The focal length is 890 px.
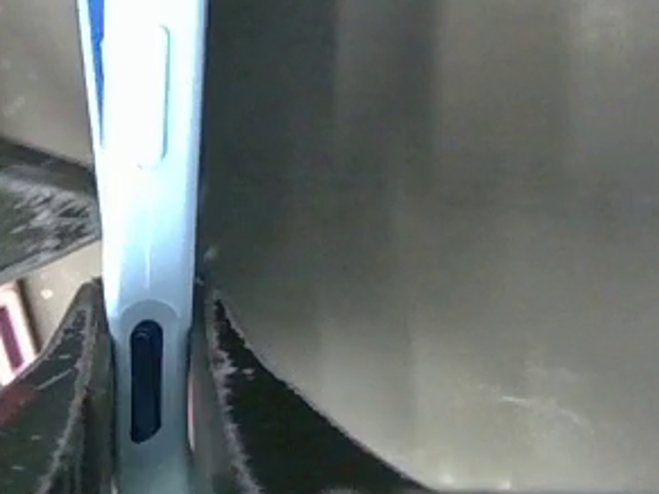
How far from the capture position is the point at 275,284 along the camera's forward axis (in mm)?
173

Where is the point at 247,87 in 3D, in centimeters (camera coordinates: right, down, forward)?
(-1.5, -2.9, 15.9)

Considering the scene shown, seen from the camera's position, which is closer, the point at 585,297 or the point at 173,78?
the point at 173,78

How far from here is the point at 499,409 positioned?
0.492ft

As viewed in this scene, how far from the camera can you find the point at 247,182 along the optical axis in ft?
0.55

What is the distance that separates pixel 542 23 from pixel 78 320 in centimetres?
7.4

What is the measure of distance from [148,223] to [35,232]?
81mm

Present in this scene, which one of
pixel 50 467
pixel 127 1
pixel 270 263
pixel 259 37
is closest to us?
pixel 50 467

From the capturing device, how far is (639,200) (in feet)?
0.40

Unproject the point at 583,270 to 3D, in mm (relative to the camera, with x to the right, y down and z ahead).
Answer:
(35, 3, 131)

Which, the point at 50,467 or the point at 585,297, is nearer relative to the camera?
the point at 50,467

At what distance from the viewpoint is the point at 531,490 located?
0.500 ft

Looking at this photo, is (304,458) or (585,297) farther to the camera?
(585,297)

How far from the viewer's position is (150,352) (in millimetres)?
111

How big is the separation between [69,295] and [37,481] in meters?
0.16

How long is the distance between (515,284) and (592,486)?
0.03m

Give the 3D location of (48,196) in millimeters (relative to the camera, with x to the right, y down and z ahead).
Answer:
(-57, -10, 174)

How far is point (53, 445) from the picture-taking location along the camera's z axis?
0.265ft

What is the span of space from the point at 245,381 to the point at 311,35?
67mm

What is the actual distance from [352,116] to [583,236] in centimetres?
4.0

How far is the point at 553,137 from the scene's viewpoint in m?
0.13

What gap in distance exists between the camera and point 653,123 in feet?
0.38

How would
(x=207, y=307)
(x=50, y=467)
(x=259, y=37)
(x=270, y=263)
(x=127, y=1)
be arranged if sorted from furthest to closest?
(x=270, y=263) → (x=259, y=37) → (x=207, y=307) → (x=127, y=1) → (x=50, y=467)
